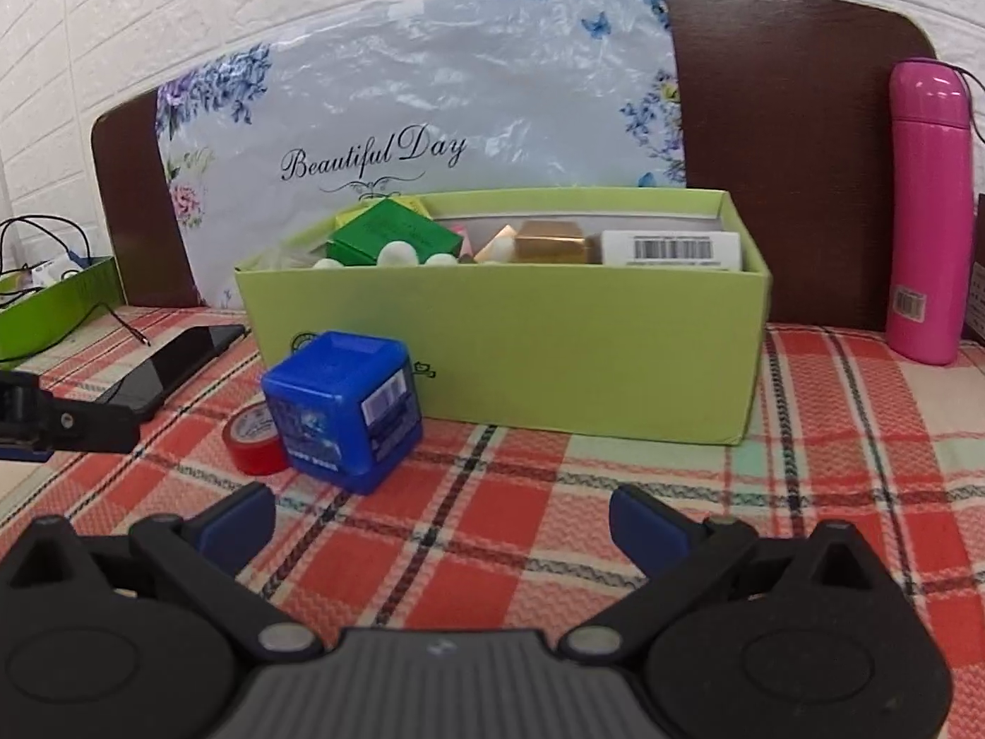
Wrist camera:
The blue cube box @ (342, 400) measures 0.068 meters across.
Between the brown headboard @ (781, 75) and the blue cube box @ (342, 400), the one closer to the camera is the blue cube box.
